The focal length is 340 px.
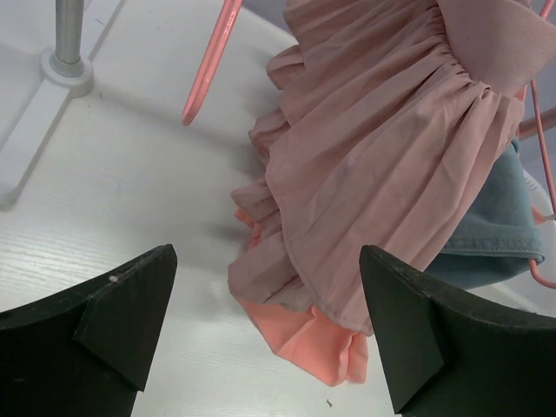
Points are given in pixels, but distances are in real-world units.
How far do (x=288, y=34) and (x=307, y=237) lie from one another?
0.530m

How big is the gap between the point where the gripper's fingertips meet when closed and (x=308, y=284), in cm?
11.5

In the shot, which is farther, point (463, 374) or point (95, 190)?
point (95, 190)

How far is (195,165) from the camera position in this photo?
486mm

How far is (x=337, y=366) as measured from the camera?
1.613 ft

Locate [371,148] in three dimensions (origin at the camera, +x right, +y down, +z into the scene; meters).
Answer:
(0.062, -0.044, 0.230)

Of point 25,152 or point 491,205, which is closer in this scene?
point 491,205

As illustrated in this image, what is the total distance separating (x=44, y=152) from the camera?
1.303 feet

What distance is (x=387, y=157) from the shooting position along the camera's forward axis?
0.223 meters

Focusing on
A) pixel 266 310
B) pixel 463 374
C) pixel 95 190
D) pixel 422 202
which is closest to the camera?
pixel 463 374

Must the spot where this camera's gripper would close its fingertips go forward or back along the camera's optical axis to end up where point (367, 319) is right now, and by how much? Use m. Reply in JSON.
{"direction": "forward", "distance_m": 0.086}

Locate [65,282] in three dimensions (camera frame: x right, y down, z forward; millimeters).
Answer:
(-238, 77, 373)

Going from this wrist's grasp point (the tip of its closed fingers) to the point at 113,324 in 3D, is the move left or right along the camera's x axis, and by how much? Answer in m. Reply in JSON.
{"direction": "left", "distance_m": 0.041}

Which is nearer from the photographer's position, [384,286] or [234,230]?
[384,286]

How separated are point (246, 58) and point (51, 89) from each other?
305 millimetres

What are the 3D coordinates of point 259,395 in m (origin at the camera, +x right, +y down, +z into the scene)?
(-0.028, 0.238, 0.441)

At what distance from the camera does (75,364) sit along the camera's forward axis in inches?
3.03

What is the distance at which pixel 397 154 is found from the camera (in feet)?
0.720

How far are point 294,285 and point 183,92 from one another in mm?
356

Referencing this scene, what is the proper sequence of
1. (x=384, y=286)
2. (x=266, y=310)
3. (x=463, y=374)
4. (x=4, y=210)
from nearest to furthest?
(x=463, y=374), (x=384, y=286), (x=4, y=210), (x=266, y=310)

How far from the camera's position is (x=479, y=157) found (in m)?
0.212

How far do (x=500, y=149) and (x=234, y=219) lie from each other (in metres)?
0.353

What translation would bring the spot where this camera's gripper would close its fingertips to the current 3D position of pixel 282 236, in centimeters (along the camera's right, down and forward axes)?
(0.8, 0.4, 14.3)

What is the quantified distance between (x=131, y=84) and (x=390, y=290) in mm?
483

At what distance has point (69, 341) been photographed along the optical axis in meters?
0.075

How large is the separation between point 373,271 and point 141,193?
38.3 centimetres

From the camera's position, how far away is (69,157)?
0.409m
